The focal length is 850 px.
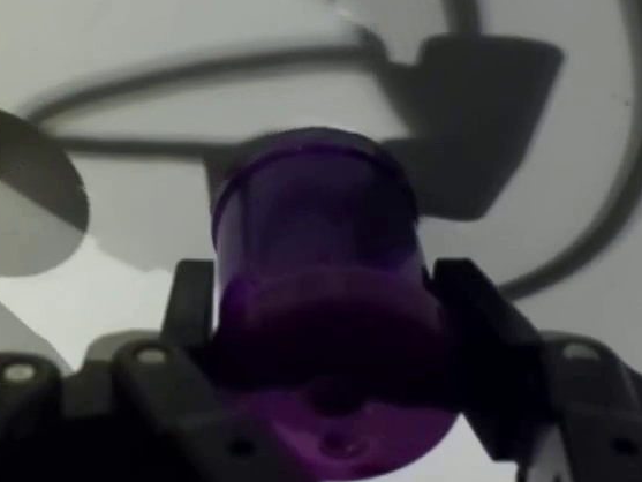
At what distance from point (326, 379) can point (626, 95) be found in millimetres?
87

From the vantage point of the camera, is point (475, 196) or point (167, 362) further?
point (475, 196)

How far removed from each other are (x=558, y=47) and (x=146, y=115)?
0.281 feet

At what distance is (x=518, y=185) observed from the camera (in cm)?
19.6

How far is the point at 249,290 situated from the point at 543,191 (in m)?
0.078

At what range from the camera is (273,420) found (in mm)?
150

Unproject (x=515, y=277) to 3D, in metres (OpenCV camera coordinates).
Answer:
(0.045, 0.008, 0.213)

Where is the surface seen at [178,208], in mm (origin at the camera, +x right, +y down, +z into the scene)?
(-34, -8, 201)

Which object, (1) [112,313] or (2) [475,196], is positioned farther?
(1) [112,313]

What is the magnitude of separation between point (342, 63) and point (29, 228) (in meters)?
0.090

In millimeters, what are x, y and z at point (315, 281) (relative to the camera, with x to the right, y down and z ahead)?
(-1, 7, 148)

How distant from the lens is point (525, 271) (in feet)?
0.695

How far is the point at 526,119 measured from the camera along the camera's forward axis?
0.609ft

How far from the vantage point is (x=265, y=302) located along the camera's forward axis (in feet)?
0.481

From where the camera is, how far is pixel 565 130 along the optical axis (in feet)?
0.614

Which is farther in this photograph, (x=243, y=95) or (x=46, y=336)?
(x=46, y=336)

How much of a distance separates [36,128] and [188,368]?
0.092 m

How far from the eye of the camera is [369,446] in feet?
0.509

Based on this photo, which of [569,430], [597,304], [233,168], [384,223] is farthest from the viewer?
[597,304]

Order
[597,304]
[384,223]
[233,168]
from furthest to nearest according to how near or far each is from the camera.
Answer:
[597,304] → [233,168] → [384,223]

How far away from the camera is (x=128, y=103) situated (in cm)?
18.3

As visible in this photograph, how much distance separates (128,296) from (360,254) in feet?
0.276

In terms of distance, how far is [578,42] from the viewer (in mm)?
175
